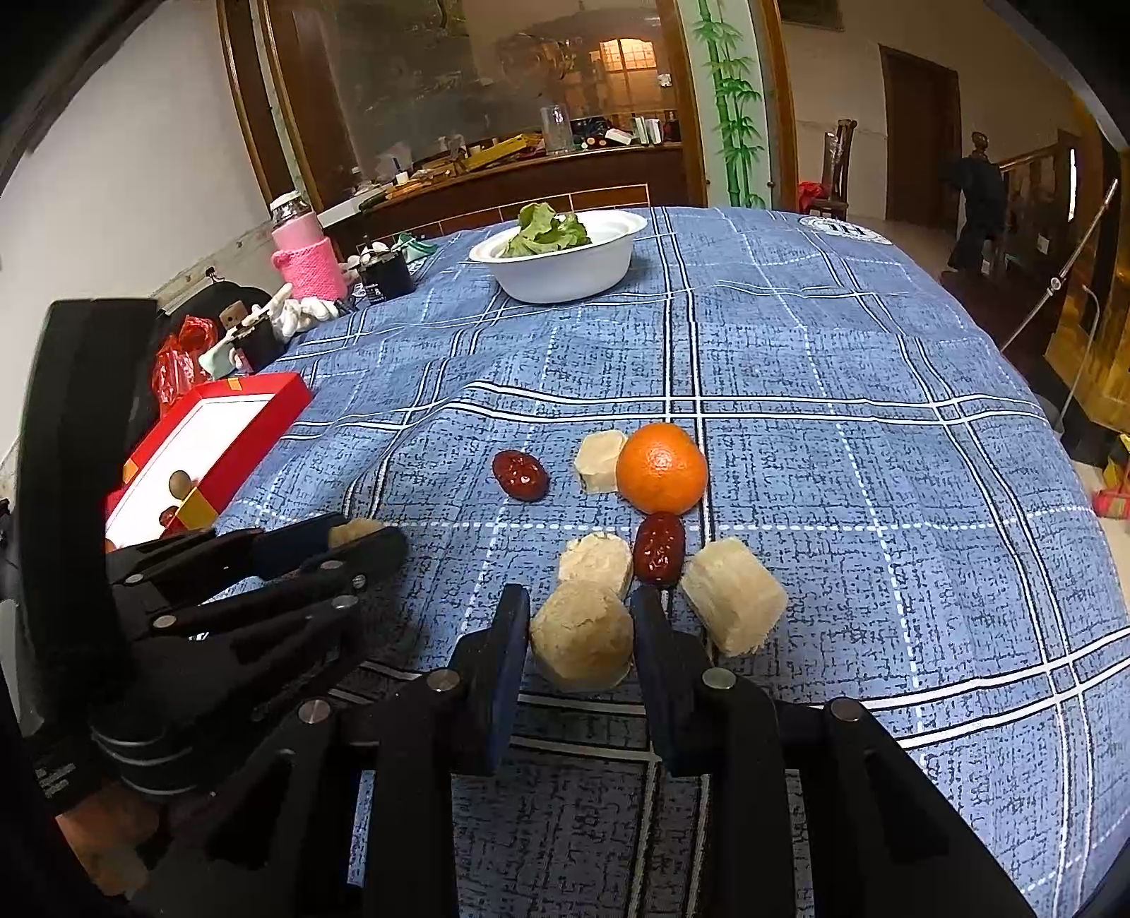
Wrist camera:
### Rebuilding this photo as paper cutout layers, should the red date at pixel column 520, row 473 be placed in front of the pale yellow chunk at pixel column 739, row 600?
no

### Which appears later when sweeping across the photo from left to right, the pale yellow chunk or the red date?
the pale yellow chunk

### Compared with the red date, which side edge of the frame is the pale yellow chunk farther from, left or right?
left

